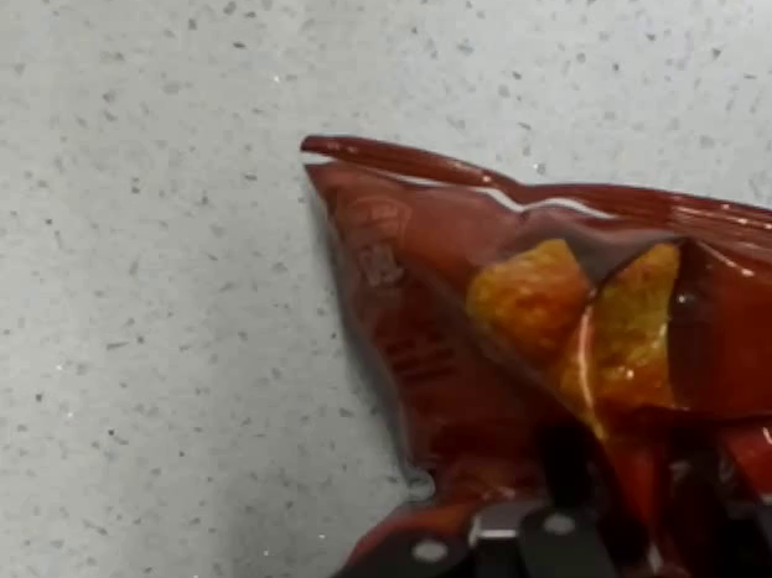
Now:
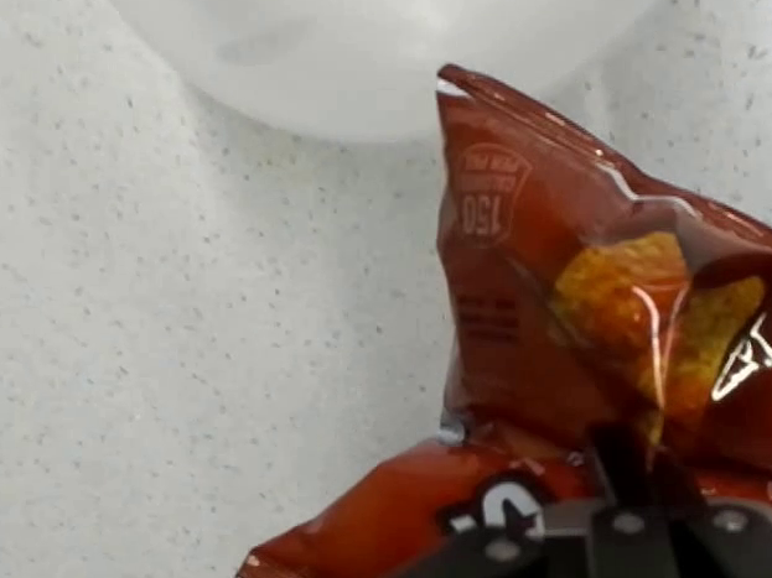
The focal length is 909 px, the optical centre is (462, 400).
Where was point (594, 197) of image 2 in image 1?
moved
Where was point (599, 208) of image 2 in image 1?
moved
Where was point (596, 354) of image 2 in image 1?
moved
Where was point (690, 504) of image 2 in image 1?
on the gripper
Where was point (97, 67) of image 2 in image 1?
out of view
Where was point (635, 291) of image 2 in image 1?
moved
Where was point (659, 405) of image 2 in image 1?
moved
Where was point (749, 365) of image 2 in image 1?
moved
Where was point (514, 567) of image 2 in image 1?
on the gripper
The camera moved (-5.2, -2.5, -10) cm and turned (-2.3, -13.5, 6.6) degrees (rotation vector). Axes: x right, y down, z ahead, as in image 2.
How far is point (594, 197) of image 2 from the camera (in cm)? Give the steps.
Match in image 1: it moved, so can't triangulate
Depth ≈ 15.7 cm
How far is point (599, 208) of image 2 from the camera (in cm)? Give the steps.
Match in image 1: it moved, so can't triangulate
Depth ≈ 15.6 cm
